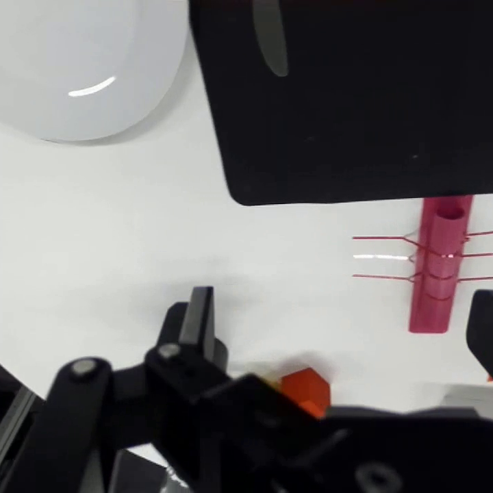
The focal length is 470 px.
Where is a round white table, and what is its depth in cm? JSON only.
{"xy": [91, 226], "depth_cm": 51.9}
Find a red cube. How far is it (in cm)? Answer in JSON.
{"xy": [306, 389], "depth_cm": 61.2}
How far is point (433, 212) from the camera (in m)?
0.444
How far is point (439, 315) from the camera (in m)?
0.501
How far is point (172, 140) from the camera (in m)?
0.436
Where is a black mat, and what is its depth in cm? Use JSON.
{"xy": [398, 137], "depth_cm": 40.2}
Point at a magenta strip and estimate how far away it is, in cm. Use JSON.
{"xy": [433, 315], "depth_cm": 50.2}
